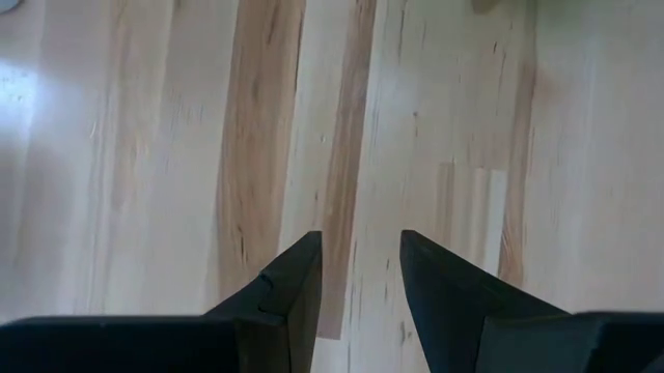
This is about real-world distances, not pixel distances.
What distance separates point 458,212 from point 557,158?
2.69 inches

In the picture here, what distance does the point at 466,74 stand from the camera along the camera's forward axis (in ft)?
0.680

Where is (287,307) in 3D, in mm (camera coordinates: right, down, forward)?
(-8, 21, 60)

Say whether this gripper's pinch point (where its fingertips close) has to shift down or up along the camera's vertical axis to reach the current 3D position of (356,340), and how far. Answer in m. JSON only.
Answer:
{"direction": "down", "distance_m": 0.075}

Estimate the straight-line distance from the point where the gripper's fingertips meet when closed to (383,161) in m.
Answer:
0.109

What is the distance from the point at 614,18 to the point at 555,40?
36mm

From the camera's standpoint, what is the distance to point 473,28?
8.17 inches

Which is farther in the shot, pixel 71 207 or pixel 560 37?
pixel 71 207

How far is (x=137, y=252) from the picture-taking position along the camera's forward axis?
0.221m

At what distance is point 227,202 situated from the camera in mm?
217

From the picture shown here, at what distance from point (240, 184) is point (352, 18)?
5.07 inches

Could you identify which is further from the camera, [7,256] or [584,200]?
[7,256]

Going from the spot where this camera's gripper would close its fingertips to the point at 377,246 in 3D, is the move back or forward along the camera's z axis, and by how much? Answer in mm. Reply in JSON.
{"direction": "forward", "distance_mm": 99}

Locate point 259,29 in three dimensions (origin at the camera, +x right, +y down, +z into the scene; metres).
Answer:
(-0.049, -0.104, 0.218)

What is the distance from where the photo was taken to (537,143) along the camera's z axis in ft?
0.666

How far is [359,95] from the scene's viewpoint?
21.2 centimetres

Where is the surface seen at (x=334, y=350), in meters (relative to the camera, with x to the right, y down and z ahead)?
(0.000, 0.101, 0.210)

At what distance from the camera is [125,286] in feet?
0.726

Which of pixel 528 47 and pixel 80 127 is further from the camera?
pixel 80 127

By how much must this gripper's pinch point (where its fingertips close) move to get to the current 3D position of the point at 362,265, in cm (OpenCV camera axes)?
(0.7, 2.9, 10.0)

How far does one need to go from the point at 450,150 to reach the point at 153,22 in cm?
21.4

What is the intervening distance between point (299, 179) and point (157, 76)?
0.391ft

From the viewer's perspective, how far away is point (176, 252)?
8.62 inches

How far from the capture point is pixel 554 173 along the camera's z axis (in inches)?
7.94

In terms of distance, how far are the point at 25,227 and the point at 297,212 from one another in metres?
0.189
